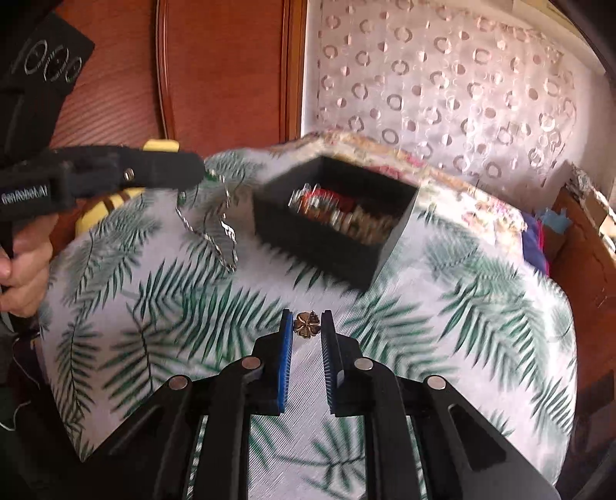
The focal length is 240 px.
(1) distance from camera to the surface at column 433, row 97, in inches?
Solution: around 52.4 inches
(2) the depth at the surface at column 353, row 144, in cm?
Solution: around 122.8 centimeters
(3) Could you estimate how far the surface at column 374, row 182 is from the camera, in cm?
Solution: around 26.0 centimeters
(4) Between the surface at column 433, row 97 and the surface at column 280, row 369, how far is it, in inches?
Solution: around 81.3 inches
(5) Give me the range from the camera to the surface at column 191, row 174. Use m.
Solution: around 0.105 meters
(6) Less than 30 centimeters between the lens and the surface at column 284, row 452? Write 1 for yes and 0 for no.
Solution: 1
